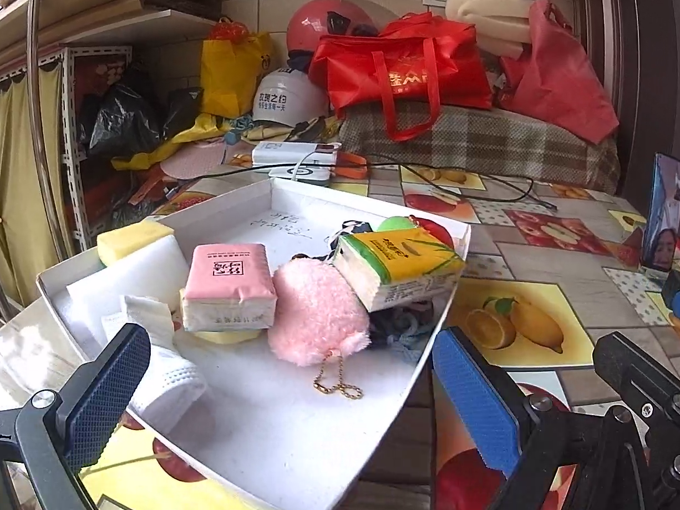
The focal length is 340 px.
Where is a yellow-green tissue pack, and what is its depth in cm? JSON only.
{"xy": [397, 261], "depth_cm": 19.1}
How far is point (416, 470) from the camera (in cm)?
13.5
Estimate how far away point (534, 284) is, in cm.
27.4
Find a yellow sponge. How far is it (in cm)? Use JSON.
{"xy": [132, 240], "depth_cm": 24.2}
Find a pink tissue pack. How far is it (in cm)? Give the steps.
Position in the image: (229, 286)
Edges: (183, 288), (274, 286)
Span in pixels = sqrt((274 - 183)^2 + (288 - 286)^2) = 91 px
Real span: about 4.9 cm
Distance = focal length * real span / span in pixels = 340 * 4.9 / 91 = 18.3 cm
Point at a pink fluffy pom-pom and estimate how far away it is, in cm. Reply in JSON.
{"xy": [318, 314], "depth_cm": 18.7}
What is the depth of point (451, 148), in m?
0.69
